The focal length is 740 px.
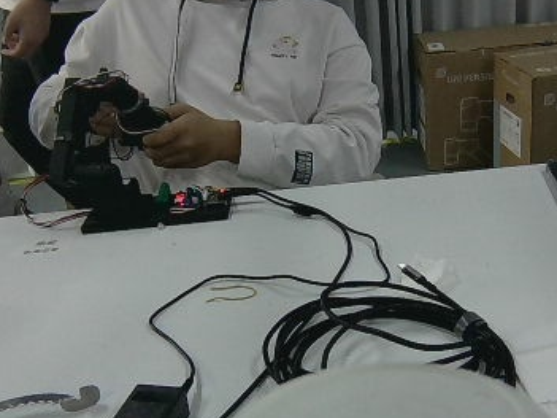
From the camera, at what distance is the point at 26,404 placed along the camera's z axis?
679mm

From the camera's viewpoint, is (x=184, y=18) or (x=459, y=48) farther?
(x=459, y=48)

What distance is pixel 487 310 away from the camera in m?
0.719

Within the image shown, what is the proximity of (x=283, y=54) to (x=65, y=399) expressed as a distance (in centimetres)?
81.4

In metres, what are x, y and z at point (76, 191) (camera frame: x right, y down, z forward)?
(-0.273, -0.023, 1.031)

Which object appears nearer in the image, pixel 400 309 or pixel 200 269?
pixel 400 309

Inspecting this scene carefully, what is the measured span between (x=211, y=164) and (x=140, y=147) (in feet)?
0.432

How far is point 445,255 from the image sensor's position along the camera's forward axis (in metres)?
0.834

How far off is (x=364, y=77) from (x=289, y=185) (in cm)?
27.3

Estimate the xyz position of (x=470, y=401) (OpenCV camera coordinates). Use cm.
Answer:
(3.1, 3.1, 11.8)

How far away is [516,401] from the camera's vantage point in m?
0.117

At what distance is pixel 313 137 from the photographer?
1239mm

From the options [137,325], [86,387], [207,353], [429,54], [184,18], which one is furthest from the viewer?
[429,54]

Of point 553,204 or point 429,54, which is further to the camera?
point 429,54

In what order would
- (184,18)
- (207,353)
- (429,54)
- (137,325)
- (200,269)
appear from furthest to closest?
(429,54) > (184,18) > (200,269) > (137,325) > (207,353)

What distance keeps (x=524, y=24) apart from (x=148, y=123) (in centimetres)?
246.0

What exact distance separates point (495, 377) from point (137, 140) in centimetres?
69.9

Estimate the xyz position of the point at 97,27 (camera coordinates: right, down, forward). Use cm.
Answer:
(-33.0, -33.1, 140.2)

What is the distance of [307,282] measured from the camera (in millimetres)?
821

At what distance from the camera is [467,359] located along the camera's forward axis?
25.15 inches

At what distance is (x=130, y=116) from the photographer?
1.120 meters

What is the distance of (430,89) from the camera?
2.875m

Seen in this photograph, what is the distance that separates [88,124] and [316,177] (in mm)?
382
